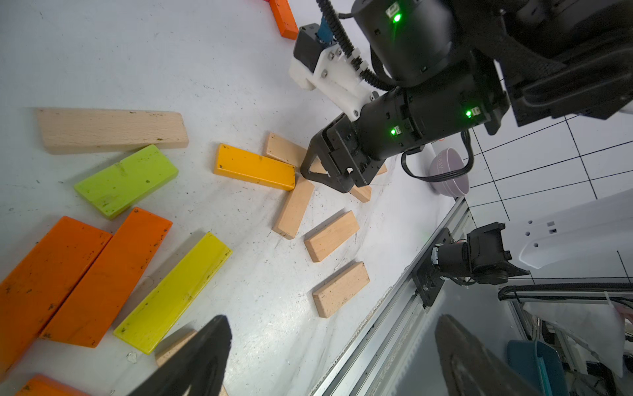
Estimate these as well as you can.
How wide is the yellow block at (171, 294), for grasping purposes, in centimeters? 2.9 cm
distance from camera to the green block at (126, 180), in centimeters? 17.7 cm
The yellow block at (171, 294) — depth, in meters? 0.177 m
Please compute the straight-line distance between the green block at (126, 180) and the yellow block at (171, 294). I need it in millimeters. 93 mm
